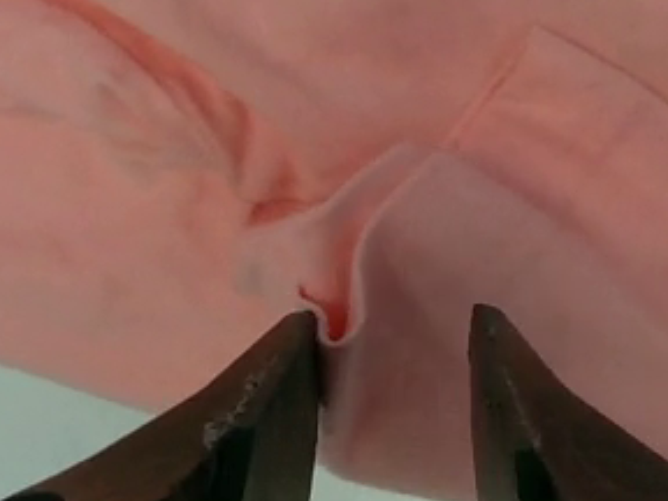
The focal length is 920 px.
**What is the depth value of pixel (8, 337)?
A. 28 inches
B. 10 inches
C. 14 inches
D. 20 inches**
B

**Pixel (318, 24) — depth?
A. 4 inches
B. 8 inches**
B

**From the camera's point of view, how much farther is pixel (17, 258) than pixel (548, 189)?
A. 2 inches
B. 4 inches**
A

